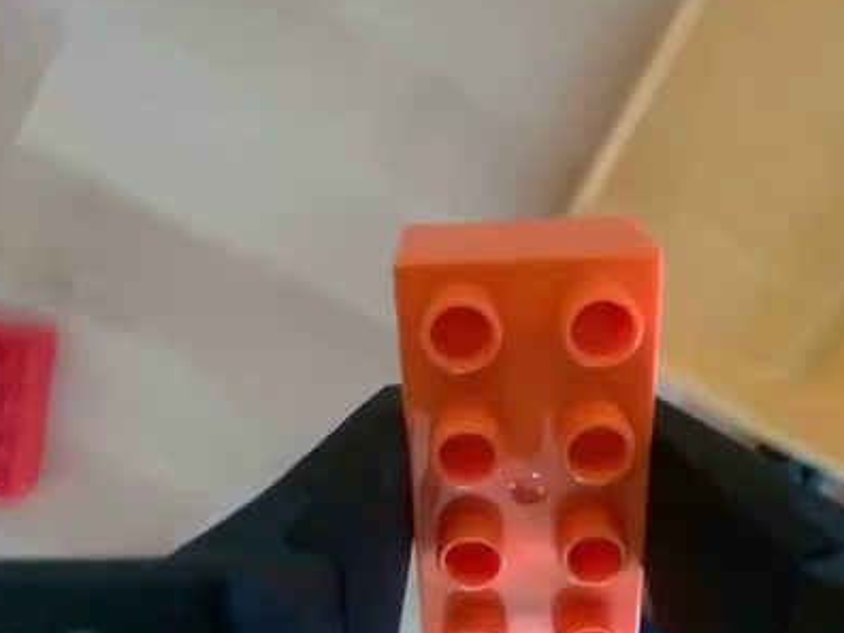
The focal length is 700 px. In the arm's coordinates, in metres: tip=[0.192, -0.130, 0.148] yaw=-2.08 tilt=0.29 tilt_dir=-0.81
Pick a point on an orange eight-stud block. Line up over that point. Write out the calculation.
Orange eight-stud block: at (527, 497)
Going straight down, the gripper lands at: (512, 437)
Gap right in the image ~ -0.002 m
Gap up in the image ~ -0.003 m
Image right, in the arm's axes = (cos(yaw), sin(yaw)) = (cos(-2.08), sin(-2.08)) = (-0.487, -0.873)
Image up, in the arm's axes = (-sin(yaw), cos(yaw)) = (0.873, -0.487)
Move = gap right * image right + gap up * image up = -0.002 * (-0.487, -0.873) + (-0.003) * (0.873, -0.487) = (-0.002, 0.003) m
Goal = tip + move = (0.192, -0.130) + (-0.002, 0.003) = (0.190, -0.127) m
Length of the move = sqrt((-0.002)**2 + 0.003**2) = 0.004 m
Lined up before moving (within 0.02 m)? 0.004 < 0.02, so yes
